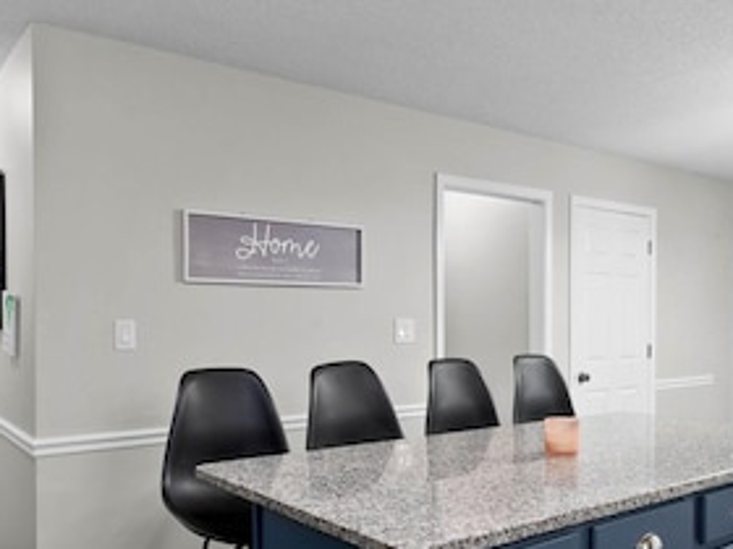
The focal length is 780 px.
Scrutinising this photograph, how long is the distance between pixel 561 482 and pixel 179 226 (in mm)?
2145

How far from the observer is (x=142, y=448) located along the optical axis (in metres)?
3.28

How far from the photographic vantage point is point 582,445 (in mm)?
2377

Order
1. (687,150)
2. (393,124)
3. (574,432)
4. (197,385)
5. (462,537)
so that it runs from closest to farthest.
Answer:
(462,537), (574,432), (197,385), (393,124), (687,150)

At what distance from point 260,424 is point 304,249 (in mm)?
1216

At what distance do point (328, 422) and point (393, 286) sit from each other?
1.33m

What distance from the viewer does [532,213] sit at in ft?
16.1

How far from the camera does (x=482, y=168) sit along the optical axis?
4492mm

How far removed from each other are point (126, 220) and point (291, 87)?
1.02 meters

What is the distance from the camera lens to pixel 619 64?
11.2ft

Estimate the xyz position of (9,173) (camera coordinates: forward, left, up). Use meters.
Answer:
(3.53, 1.49, 0.41)

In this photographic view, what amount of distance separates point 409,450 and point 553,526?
33.9 inches

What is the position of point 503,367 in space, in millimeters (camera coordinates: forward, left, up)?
(5470, -993, -669)

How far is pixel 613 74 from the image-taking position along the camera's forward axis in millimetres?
3551

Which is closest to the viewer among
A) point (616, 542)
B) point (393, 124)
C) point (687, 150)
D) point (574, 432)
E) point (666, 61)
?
point (616, 542)

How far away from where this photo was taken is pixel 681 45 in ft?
10.4

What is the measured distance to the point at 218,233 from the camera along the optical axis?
3.50 m

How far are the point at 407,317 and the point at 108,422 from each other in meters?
1.56

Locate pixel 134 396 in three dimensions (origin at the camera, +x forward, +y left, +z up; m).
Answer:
(3.28, 0.93, -0.51)

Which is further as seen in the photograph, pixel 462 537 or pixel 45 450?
pixel 45 450

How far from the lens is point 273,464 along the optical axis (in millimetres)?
2108

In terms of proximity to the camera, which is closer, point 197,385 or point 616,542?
point 616,542

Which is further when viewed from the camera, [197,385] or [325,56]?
[325,56]
